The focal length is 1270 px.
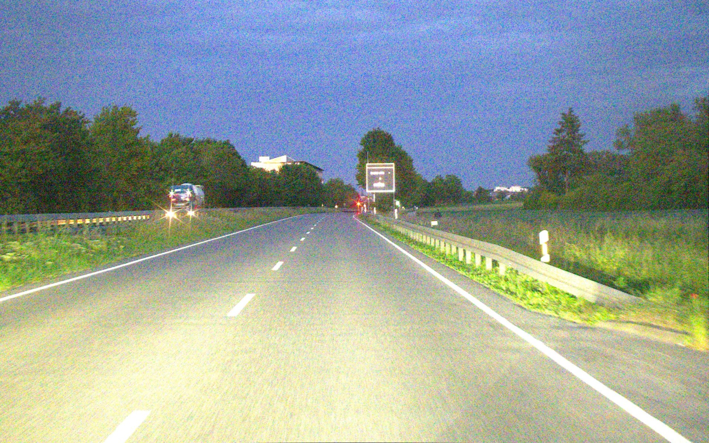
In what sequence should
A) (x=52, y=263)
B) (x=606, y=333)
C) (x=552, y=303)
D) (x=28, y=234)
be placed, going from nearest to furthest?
(x=606, y=333) → (x=552, y=303) → (x=52, y=263) → (x=28, y=234)

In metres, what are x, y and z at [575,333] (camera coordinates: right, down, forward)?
(2.59, 1.35, 14.69)

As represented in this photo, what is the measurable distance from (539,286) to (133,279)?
25.3 feet

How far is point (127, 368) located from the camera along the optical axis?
11387mm

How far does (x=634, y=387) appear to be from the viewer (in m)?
10.5

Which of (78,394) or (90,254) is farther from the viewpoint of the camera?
(90,254)

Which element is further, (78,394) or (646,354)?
(646,354)

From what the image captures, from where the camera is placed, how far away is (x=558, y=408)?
30.9 ft

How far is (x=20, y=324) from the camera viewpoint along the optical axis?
1510cm

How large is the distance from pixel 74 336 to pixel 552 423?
6.81 metres

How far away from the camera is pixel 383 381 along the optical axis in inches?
423

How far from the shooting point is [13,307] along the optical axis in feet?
57.6

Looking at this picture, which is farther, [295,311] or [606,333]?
[295,311]

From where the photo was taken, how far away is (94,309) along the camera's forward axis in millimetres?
17305

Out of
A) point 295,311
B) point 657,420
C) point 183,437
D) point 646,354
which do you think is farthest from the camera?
point 295,311

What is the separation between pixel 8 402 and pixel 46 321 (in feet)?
20.8

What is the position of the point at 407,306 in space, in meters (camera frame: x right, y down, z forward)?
(0.81, 1.30, 18.46)

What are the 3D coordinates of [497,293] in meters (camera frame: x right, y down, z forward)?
(2.42, 1.26, 21.07)

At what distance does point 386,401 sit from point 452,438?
1.59 metres

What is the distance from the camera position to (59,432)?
829 cm

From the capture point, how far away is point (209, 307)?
17.8 metres

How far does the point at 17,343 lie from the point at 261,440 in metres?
5.92

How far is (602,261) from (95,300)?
1175cm
